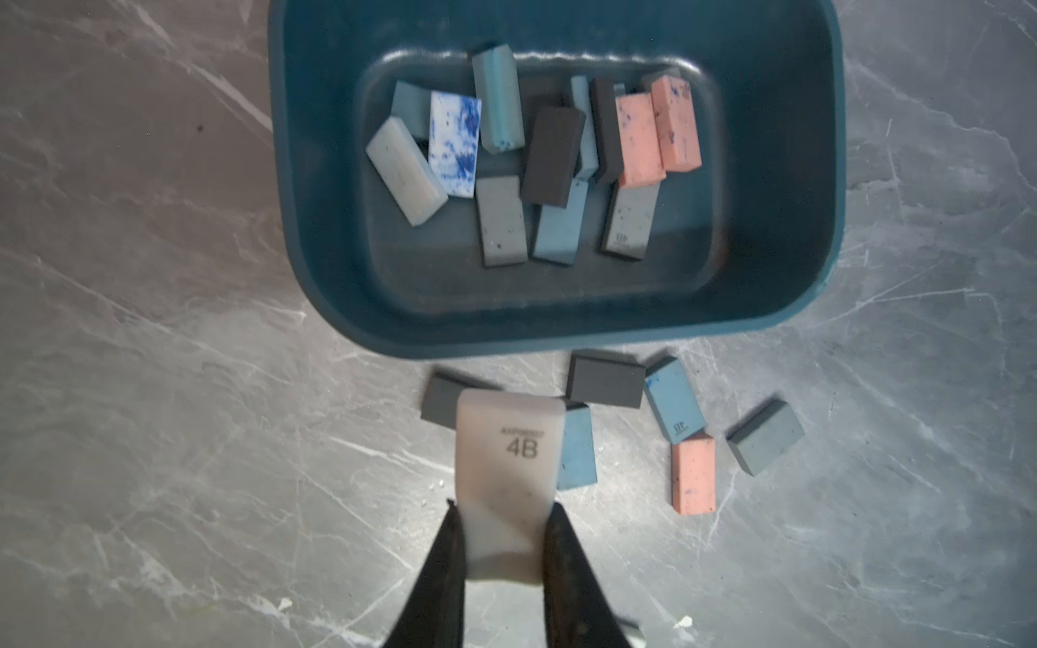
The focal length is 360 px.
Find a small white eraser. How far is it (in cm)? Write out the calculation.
Pixel: (401, 165)
Edge pixels: (384, 183), (424, 159)
Apparent size = √((424 - 384)² + (183 - 159)²) = 47 px
Actual size ≈ 2.5 cm
Distance from the camera = focal length × actual size / apparent size = 360 × 2.5 / 47 = 19.1 cm
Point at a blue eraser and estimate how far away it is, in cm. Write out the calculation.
Pixel: (671, 397)
Edge pixels: (657, 363), (688, 437)
Apparent size = √((688 - 657)² + (437 - 363)²) = 80 px
Actual size ≈ 4.8 cm
Distance from the camera = focal length × actual size / apparent size = 360 × 4.8 / 80 = 21.6 cm
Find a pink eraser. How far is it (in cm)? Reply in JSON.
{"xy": [639, 138], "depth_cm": 19.7}
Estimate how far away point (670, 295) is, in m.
0.222
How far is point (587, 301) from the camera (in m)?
0.217
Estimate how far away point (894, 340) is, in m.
0.254
